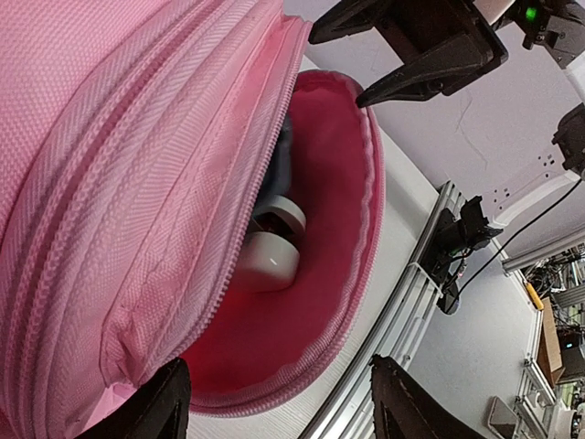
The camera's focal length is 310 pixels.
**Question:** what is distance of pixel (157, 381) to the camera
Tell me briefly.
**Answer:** It's roughly 2.9 inches from the lens.

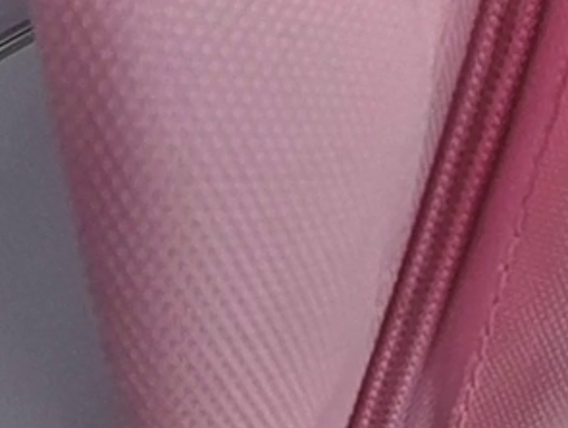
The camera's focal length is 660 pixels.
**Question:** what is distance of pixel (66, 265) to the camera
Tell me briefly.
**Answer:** It's roughly 16.5 inches from the lens.

